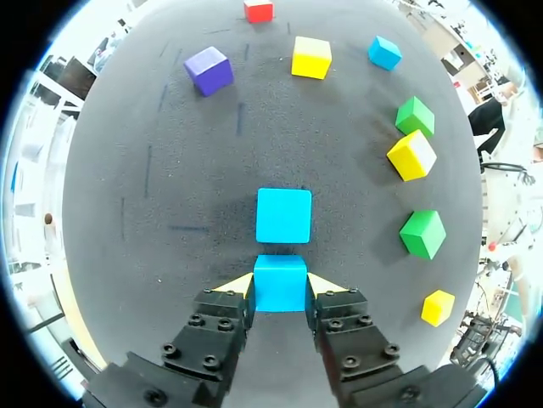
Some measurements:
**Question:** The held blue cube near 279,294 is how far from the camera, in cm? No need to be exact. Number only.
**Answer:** 10

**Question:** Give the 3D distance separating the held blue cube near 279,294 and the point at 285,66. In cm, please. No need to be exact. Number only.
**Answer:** 19

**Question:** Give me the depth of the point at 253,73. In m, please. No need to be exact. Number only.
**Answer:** 0.13

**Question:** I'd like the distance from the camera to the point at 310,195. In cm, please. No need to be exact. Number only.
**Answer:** 10

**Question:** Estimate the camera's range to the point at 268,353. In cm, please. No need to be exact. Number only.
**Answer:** 12

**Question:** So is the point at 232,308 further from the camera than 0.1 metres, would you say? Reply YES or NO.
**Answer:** NO.

